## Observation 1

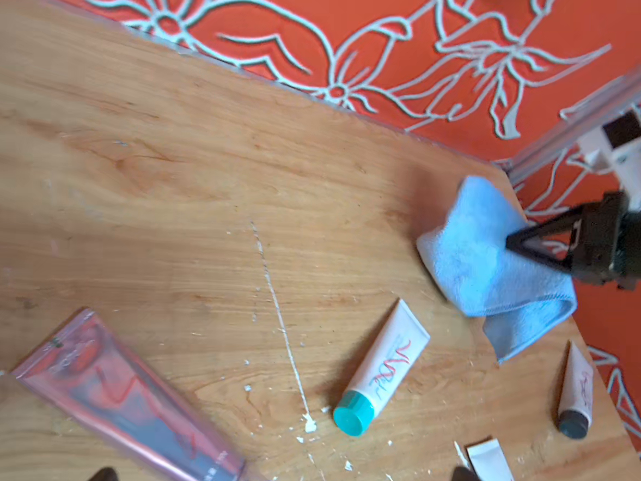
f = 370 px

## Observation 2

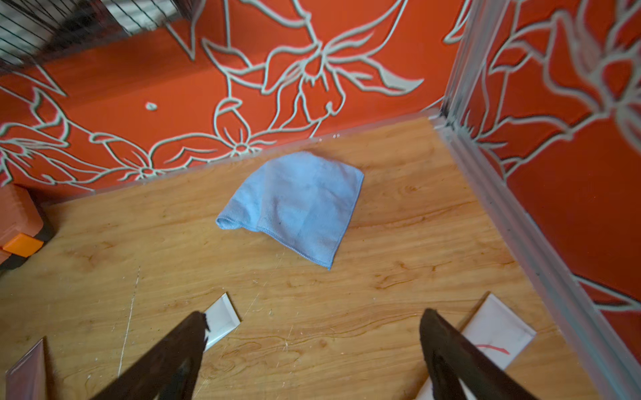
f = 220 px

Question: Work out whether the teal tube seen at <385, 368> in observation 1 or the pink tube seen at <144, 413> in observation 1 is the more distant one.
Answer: the teal tube

